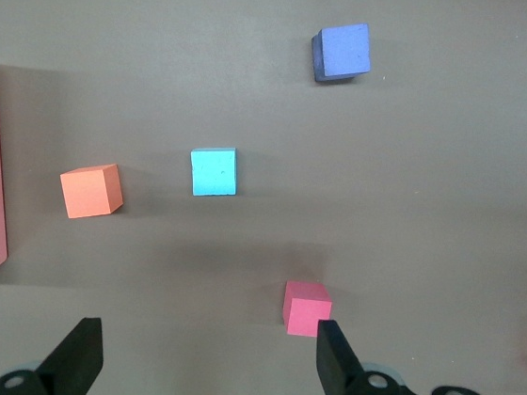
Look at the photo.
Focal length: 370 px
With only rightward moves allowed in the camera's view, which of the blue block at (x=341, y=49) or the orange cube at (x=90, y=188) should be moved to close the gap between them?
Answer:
the orange cube
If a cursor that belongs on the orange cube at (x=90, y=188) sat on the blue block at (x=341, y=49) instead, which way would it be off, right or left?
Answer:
right
